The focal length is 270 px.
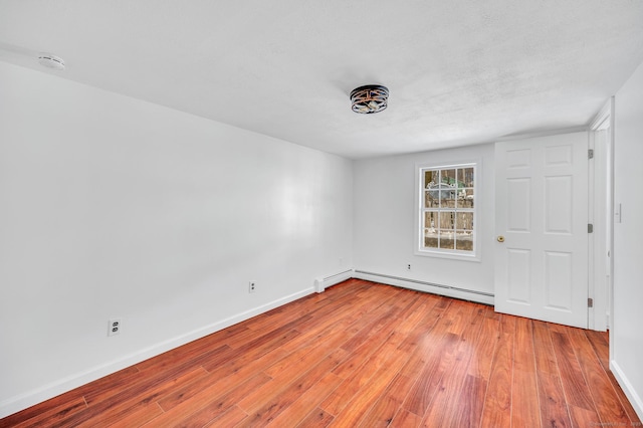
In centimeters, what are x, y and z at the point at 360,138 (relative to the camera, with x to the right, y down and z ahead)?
(50, -99, 349)

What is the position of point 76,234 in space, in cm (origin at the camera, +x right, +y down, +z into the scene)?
(-182, 15, 199)

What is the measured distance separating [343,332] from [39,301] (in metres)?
2.50

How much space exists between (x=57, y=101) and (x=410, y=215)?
4.29 meters

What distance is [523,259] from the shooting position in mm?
3260

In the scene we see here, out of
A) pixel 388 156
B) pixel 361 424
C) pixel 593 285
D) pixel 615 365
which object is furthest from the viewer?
pixel 388 156

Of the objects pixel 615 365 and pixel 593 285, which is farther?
pixel 593 285

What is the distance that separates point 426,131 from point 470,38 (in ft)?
5.71

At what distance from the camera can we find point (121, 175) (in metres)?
2.21

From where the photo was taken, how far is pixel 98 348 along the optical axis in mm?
2092

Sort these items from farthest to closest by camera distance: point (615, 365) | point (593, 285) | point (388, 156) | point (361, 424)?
point (388, 156)
point (593, 285)
point (615, 365)
point (361, 424)

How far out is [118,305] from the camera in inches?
86.2

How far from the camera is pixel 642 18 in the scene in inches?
50.1

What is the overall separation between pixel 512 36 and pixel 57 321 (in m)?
3.38

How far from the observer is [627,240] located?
1843mm

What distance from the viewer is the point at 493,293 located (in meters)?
3.67

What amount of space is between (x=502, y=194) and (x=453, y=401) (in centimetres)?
257

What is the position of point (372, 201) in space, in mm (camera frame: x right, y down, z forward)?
(921, -228, 4867)

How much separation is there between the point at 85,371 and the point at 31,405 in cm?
30

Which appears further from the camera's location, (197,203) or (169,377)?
(197,203)

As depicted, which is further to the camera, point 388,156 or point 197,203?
point 388,156

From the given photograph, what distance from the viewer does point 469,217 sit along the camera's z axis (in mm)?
3994

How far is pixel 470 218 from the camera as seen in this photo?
13.1 ft
